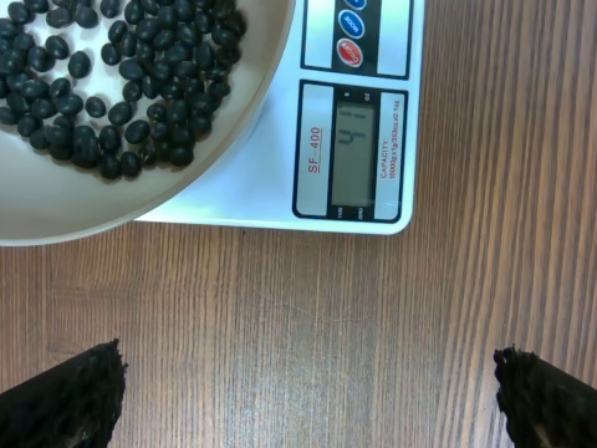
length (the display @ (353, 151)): 2 inches
